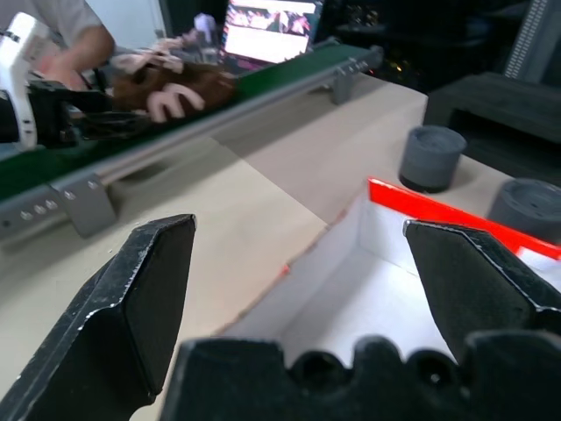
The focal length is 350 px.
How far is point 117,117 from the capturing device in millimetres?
379

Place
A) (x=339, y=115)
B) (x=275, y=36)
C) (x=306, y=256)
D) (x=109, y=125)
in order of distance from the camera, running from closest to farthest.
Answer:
(x=306, y=256) < (x=109, y=125) < (x=339, y=115) < (x=275, y=36)

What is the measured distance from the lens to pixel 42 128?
33.6 centimetres

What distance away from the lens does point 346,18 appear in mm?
930

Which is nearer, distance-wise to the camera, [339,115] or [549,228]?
[549,228]

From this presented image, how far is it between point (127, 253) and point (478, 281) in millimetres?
73

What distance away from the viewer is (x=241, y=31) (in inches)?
37.28

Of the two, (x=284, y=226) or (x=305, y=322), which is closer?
(x=305, y=322)

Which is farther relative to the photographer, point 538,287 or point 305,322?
point 305,322

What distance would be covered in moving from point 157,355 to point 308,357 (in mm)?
34

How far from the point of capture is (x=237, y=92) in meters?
0.48

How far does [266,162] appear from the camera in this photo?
49.3 cm

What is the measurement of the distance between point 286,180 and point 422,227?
36.4 cm

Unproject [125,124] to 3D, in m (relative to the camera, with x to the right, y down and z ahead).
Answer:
(-0.168, -0.094, 0.385)

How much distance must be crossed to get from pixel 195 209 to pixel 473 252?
1.240ft

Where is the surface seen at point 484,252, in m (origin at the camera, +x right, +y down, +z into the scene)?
(0.043, 0.009, 0.072)

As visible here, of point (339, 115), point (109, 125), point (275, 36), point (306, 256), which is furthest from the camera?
point (275, 36)

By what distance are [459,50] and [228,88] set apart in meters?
0.67

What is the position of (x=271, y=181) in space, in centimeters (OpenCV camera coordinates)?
(-0.7, -3.6, 45.6)

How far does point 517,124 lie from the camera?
0.40 metres

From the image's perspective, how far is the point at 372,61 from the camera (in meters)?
0.62

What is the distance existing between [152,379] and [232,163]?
442 mm

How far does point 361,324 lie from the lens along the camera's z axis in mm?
278
